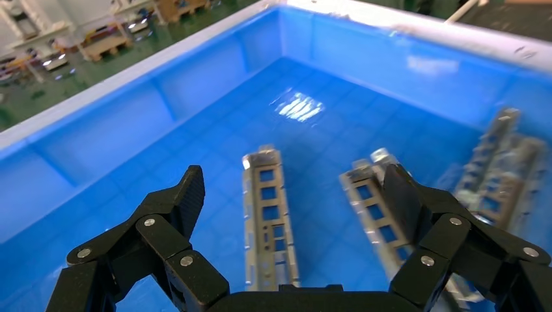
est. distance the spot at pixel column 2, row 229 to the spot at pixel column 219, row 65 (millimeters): 287
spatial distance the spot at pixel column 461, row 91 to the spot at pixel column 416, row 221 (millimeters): 238
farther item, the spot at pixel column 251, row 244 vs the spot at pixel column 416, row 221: spot at pixel column 251, row 244
